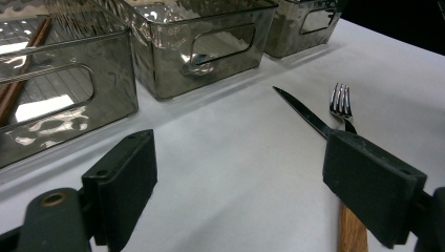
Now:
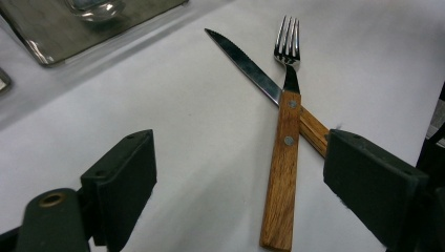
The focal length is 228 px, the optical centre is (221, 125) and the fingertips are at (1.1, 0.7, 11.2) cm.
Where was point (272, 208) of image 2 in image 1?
[347, 225]
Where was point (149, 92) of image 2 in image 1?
[235, 127]
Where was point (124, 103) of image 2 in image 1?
[217, 132]
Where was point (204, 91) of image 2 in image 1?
[277, 131]
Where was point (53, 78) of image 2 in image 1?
[164, 108]
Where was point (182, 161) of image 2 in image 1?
[265, 181]
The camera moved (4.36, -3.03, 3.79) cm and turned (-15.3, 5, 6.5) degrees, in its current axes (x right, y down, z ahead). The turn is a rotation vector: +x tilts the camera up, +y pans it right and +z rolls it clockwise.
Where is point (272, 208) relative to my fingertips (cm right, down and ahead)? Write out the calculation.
Same point in image 1: (347, 225)
Lens distortion: small
With the camera's turn undone = (347, 225) rotated by (15.3, -5, -6.5) degrees = (321, 144)
Parallax in y = 144 - 208 = -64 px
Pixels from centre = 144 - 125 = 19 px
Depth = (focal length * move down - pixels from centre * move ahead) / parallax = (228 * (-3.03) - 19 * 3.79) / (-64) = (-690.84 - 72.01) / (-64) = -762.85 / (-64) = 11.9 cm
Right of the camera = (x - centre x) * depth / focal length = (272 - 221) * 11.9 / 228 = 2.7 cm
Down from the camera = (y - centre y) * depth / focal length = (208 - 125) * 11.9 / 228 = 4.3 cm
From the fingertips = (right, down, depth) - fingertips = (2.7, 4.3, 11.9) - (1.1, 0.7, 11.2) = (1.6, 3.6, 0.7) cm
Would the fingertips close on that exact spot? no
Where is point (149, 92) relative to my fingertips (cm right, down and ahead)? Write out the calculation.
Same point in image 1: (235, 127)
Lens distortion: small
With the camera's turn undone = (235, 127) rotated by (15.3, -5, -6.5) degrees = (212, 64)
Parallax in x = 212 - 149 = 63 px
Pixels from centre = 212 - 221 = -9 px
Depth = (focal length * move right - pixels from centre * move ahead) / parallax = (228 * 4.36 - (-9) * 3.79) / 63 = (994.08 - (-34.11)) / 63 = 1028.19 / 63 = 16.3 cm
Right of the camera = (x - centre x) * depth / focal length = (149 - 221) * 16.3 / 228 = -5.1 cm
Down from the camera = (y - centre y) * depth / focal length = (92 - 125) * 16.3 / 228 = -2.4 cm
From the fingertips = (right, down, depth) - fingertips = (-5.1, -2.4, 16.3) - (1.1, 0.7, 11.2) = (-6.2, -3.1, 5.1) cm
Would the fingertips close on that exact spot? no
